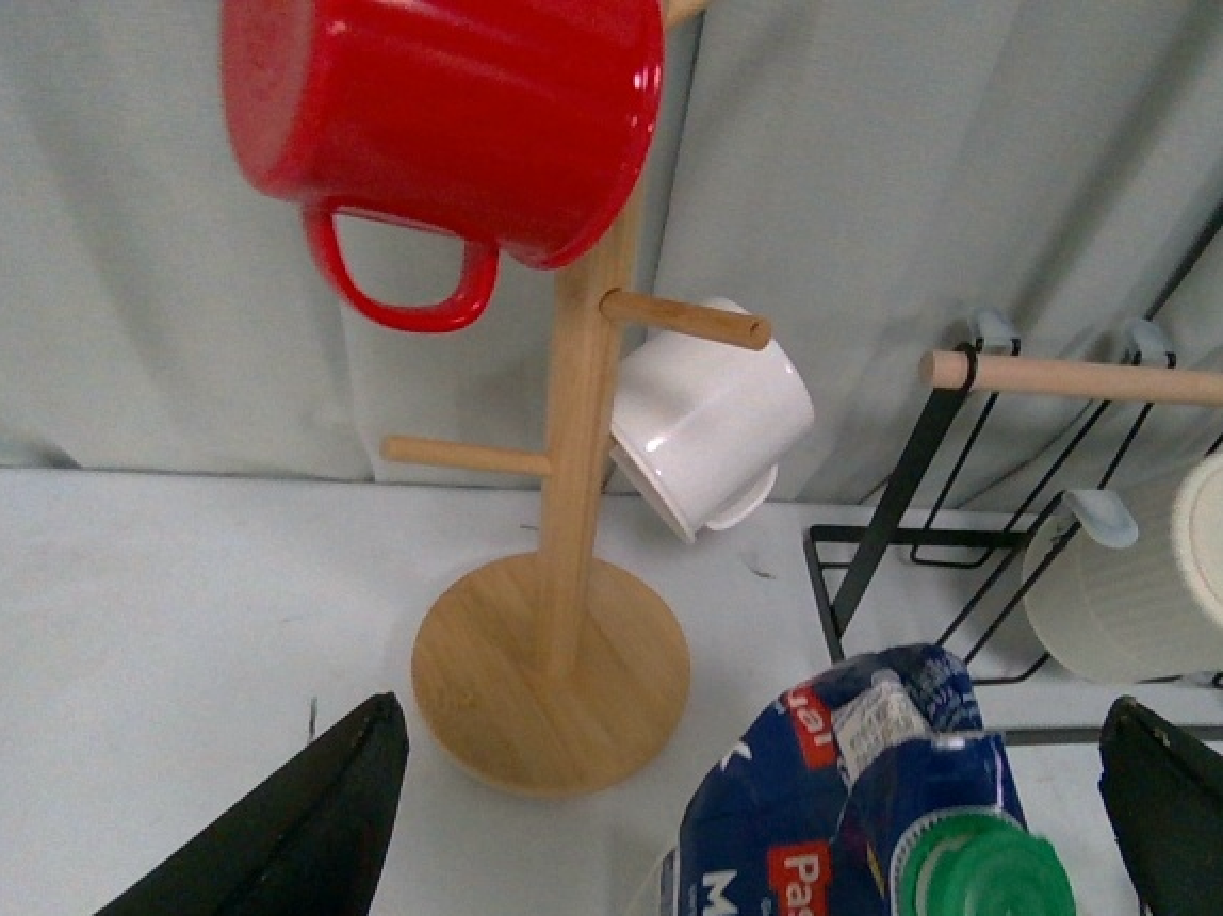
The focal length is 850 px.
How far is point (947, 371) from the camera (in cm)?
30.3
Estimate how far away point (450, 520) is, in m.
0.449
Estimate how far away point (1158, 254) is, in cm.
37.2
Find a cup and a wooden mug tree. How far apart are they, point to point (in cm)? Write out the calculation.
Cup: pixel (493, 126), depth ≈ 16.3 cm
Wooden mug tree: pixel (548, 655), depth ≈ 36.6 cm
Gap in the image plane ≈ 13.4 cm
Depth gap = 36.6 - 16.3 = 20.3 cm
Total distance = √(gap in the image plane² + depth gap²) = √(13.4² + 20.3²) = 24.3 cm
